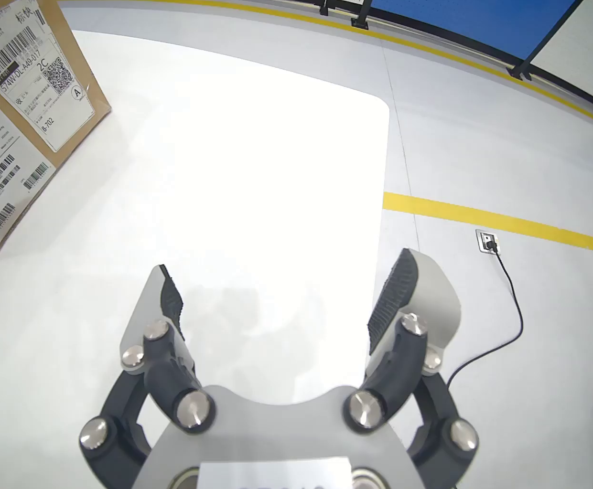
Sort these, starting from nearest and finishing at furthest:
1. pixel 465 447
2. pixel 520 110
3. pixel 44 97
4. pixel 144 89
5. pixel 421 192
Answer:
1. pixel 465 447
2. pixel 44 97
3. pixel 144 89
4. pixel 421 192
5. pixel 520 110

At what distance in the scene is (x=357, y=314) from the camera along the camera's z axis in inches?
8.94

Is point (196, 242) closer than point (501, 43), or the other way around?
point (196, 242)

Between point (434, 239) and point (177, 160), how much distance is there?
3.258 feet

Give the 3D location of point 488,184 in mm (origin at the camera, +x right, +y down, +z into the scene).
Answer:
(980, -304, 1148)

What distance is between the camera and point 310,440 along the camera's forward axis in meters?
0.053

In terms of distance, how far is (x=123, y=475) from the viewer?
0.173 feet

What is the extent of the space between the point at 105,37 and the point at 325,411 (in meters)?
0.590

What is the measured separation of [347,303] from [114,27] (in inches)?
88.29

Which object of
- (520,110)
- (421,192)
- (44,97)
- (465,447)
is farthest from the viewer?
(520,110)

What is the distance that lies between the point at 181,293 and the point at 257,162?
170 mm

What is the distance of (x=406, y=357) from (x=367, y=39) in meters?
2.088

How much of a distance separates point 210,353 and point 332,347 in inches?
4.22

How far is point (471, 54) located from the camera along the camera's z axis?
1.617m

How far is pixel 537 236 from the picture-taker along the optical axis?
1.064 m

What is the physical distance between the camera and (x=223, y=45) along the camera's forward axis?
134.1 cm

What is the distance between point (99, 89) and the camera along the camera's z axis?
0.819 ft

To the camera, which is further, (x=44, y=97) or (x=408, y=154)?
(x=408, y=154)

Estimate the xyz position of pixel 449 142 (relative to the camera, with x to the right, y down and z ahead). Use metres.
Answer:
(0.832, -0.549, 1.222)

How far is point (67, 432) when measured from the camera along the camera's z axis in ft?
0.524

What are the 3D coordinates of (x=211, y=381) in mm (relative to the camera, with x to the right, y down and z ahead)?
(-72, 115, 191)

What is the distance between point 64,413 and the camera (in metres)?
0.164

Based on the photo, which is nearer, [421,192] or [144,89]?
[144,89]
